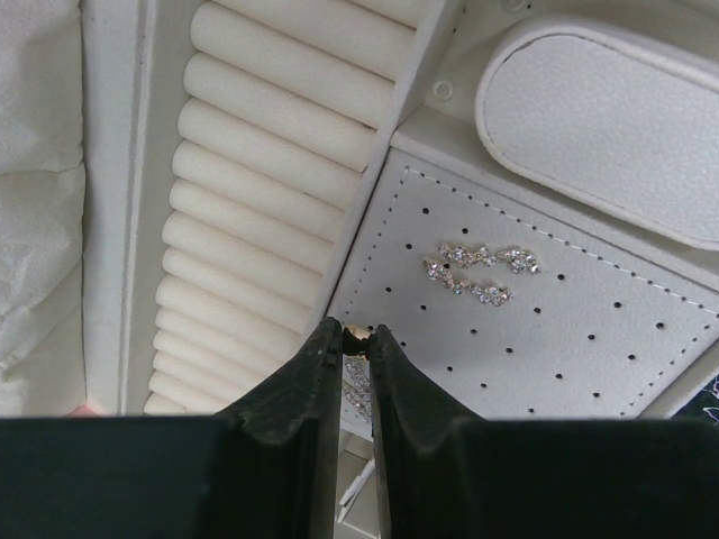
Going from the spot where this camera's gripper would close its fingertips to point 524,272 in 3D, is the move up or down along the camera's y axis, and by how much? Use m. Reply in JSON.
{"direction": "up", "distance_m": 0.018}

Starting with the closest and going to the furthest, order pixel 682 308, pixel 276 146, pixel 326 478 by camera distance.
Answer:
1. pixel 326 478
2. pixel 682 308
3. pixel 276 146

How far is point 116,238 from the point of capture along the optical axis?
0.161m

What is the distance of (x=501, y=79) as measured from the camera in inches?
3.97

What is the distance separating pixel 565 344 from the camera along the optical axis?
13.7 centimetres

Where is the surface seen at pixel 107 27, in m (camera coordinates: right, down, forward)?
(-0.065, -0.062, 0.125)

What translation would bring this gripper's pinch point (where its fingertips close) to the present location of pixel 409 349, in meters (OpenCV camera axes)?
(0.017, 0.007, 0.006)

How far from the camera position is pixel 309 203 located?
15.0 centimetres

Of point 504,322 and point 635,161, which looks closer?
point 635,161

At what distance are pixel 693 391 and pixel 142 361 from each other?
194 mm

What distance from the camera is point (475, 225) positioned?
0.422ft

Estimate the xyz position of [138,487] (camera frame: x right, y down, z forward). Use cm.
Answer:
(-1.4, 1.4, 3.0)

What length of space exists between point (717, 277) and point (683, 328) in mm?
16

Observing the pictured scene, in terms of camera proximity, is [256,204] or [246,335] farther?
[246,335]

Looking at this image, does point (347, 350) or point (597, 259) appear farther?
point (347, 350)

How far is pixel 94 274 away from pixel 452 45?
142mm

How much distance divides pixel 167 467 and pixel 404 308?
0.120 metres

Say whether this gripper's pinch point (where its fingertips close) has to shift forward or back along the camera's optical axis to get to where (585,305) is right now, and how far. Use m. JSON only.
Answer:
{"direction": "back", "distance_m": 0.020}

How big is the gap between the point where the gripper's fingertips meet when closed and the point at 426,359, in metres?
0.025

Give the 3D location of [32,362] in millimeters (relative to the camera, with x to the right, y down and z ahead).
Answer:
(-111, 31, 163)

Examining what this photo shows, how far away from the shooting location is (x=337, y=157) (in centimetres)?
13.9

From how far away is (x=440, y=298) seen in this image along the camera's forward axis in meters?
0.142

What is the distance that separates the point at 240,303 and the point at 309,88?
82 millimetres

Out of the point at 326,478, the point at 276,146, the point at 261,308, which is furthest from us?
the point at 261,308

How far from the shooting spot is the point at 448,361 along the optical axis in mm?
152

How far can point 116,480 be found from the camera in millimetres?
31

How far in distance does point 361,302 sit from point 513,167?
0.213 ft
